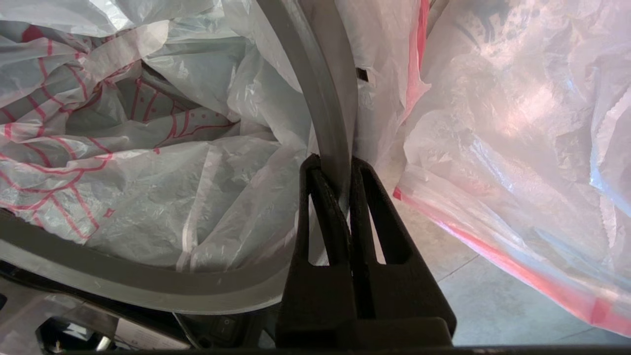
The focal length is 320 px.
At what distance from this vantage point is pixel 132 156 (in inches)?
8.23

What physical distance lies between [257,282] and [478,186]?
236 millimetres

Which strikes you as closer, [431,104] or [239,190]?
[239,190]

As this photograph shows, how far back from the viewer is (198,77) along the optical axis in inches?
9.83

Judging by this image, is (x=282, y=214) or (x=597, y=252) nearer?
(x=282, y=214)

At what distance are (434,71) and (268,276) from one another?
241mm

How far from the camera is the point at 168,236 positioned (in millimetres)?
212

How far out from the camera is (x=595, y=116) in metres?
0.233

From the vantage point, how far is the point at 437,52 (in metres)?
0.295

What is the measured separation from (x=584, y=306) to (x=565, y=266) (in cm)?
3.6

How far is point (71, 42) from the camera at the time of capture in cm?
20.6

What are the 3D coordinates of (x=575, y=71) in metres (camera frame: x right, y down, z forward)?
(0.183, -0.076, 0.224)

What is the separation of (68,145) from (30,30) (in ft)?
0.231

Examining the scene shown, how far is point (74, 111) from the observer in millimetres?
219

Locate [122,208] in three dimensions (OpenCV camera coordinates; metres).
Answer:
(-0.130, 0.020, 0.210)

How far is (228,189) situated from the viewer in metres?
0.212
